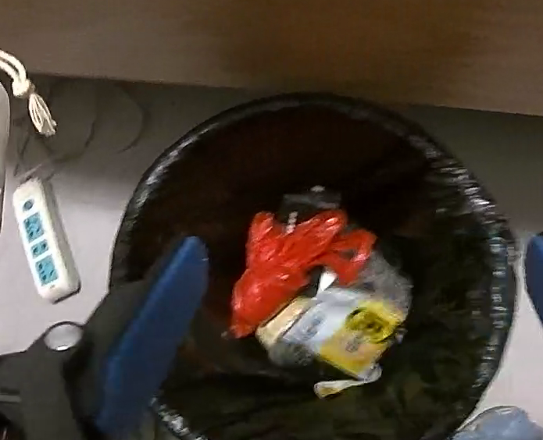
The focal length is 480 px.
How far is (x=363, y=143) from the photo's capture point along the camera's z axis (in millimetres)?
356

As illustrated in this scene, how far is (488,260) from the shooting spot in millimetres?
292

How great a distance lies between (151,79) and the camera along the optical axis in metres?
0.368

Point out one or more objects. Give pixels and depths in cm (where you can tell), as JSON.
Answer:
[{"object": "bin", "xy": [311, 108], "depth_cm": 34.0}, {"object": "power strip", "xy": [45, 240], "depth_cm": 61.9}, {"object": "red plastic bag", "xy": [287, 256], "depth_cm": 45.2}, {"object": "yellow snack wrapper", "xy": [358, 330]}]

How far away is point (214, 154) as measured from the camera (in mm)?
368

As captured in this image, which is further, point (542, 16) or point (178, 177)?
point (178, 177)

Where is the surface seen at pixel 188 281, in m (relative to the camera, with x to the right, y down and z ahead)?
(-0.020, 0.015, 0.111)

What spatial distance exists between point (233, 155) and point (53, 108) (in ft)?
1.491

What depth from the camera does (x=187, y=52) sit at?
0.312 meters

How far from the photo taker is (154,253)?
371 millimetres

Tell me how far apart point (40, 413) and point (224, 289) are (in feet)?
1.368

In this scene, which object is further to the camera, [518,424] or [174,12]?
[518,424]

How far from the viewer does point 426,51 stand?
0.254 meters

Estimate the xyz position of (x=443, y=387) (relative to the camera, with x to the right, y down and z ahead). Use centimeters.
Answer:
(11.5, 12.5, 31.6)

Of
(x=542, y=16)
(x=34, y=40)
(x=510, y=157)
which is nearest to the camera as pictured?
(x=542, y=16)

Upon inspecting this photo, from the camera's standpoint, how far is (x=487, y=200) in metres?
0.297

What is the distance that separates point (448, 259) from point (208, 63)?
0.227 m

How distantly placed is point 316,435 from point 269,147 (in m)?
0.229
